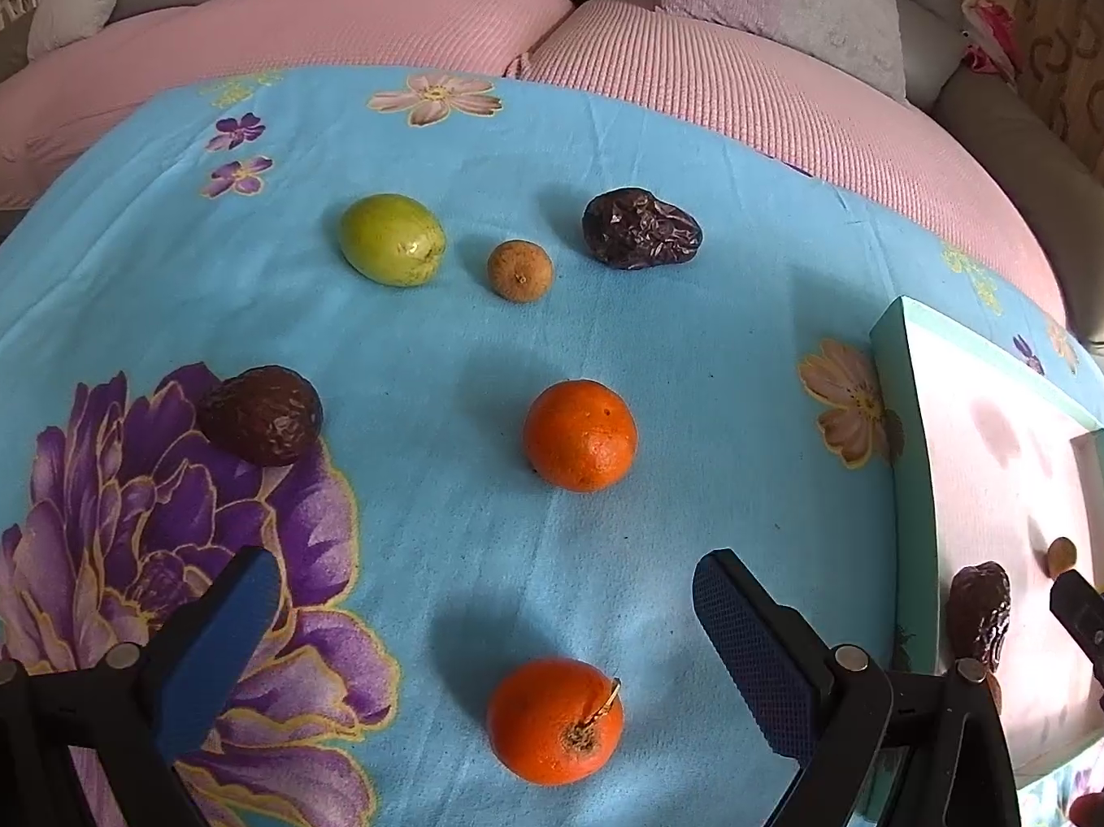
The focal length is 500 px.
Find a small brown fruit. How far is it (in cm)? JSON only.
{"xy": [519, 268], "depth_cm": 18.8}
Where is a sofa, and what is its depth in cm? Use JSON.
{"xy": [393, 19], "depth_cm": 41.2}
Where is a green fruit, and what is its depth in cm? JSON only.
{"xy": [393, 238], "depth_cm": 18.6}
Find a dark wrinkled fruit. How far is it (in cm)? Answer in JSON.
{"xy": [263, 414], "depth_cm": 14.2}
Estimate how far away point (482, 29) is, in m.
0.421
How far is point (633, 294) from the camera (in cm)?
20.6
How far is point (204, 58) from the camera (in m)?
0.399
